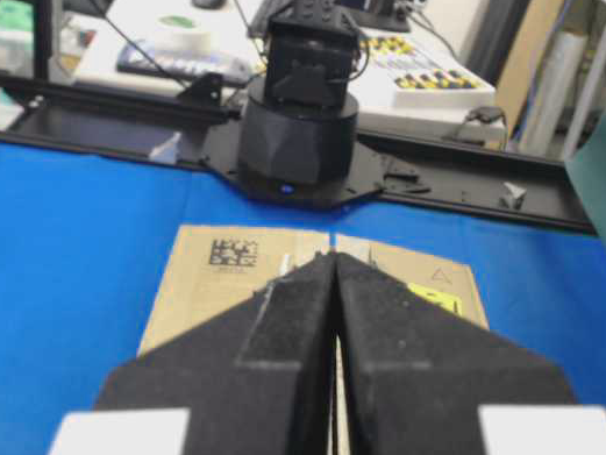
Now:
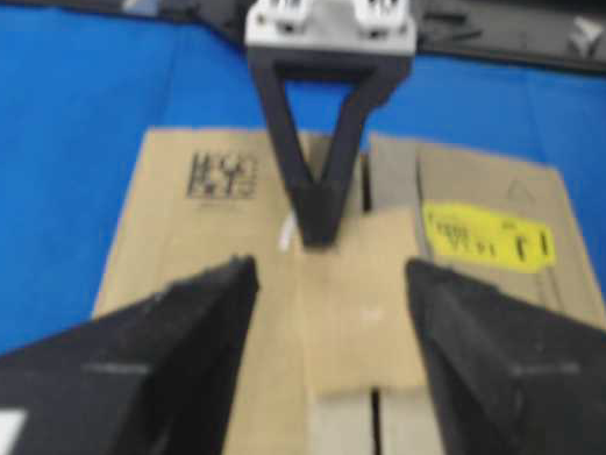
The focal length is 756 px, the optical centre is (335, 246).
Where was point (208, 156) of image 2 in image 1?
[224, 241]
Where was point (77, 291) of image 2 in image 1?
[111, 349]
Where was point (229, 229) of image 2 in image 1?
[238, 284]
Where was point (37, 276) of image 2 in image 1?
[81, 337]
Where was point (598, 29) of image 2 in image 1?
[522, 190]
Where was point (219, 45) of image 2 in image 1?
[222, 187]
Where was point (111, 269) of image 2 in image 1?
[158, 302]
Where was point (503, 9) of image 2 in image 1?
[448, 173]
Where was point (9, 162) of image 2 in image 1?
[60, 260]
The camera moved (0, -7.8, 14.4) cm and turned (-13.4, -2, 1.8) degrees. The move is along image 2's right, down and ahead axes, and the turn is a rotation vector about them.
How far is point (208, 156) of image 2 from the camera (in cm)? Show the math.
In image 1: (224, 241)
Lens distortion: small
With the camera's turn undone = (224, 241) rotated by (13.4, 2, -1.8) degrees = (245, 64)
Disparity in y = 64 − 156 = -92 px
Pixels from centre = 64 − 246 = -182 px
Depth = (focal length × move down − pixels from centre × move ahead) ÷ disparity = (756 × (-7.8) − (-182) × 14.4) ÷ (-92) = (-5896.8 − (-2620.8)) ÷ (-92) = -3276 ÷ (-92) = 35.6 cm
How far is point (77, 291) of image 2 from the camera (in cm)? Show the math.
In image 1: (111, 349)
Lens distortion: small
With the camera's turn undone = (111, 349) rotated by (13.4, 2, -1.8) degrees = (141, 178)
Disparity in y = 178 − 291 = -113 px
Pixels from centre = 178 − 246 = -68 px
Depth = (focal length × move down − pixels from centre × move ahead) ÷ disparity = (756 × (-7.8) − (-68) × 14.4) ÷ (-113) = (-5896.8 − (-979.2)) ÷ (-113) = -4917.6 ÷ (-113) = 43.5 cm
